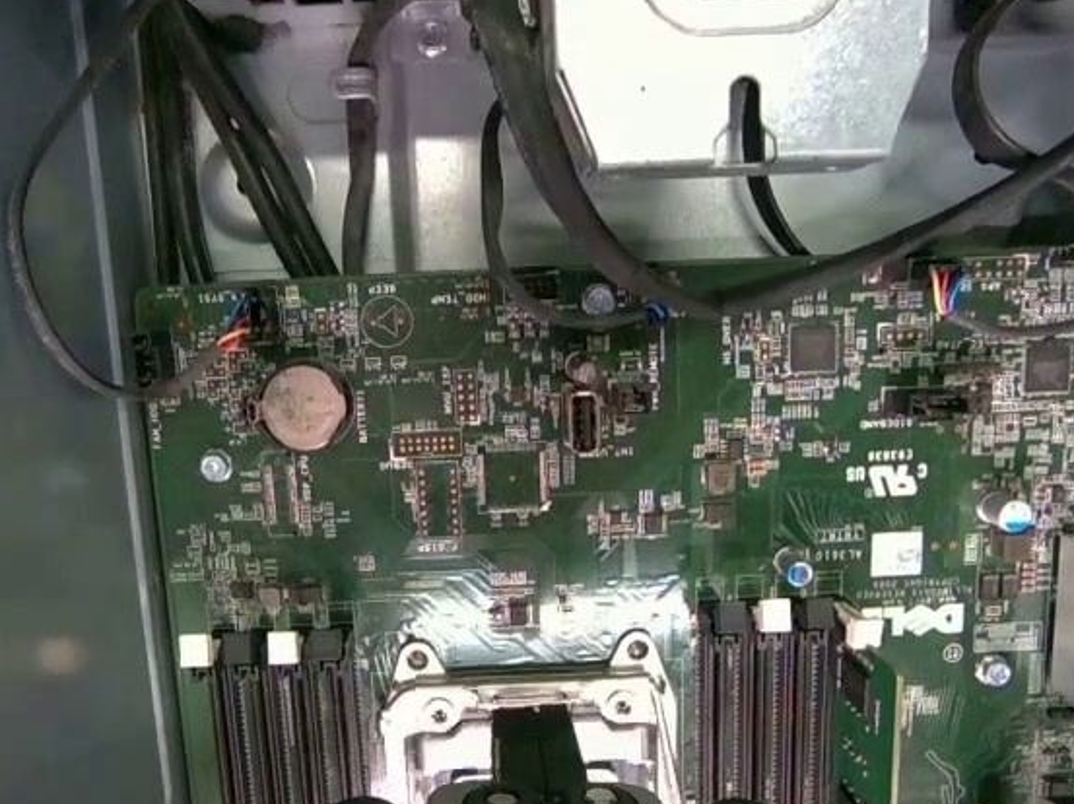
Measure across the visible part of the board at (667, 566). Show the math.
True size ≈ 22.5 cm
Edge pixels: (164, 566), (1051, 566)
Size in the image = 1051 − 164 = 887 px
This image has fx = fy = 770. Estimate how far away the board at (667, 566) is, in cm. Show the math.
Distance from the camera = focal length × true size / size in the image = 770 × 22.5 / 887 = 19.5 cm
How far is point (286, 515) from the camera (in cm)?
19.1
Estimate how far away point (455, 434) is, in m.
0.19
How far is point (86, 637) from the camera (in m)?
0.16
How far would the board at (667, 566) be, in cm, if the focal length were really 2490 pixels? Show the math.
Distance from the camera = focal length × true size / size in the image = 2490 × 22.5 / 887 = 63.2 cm
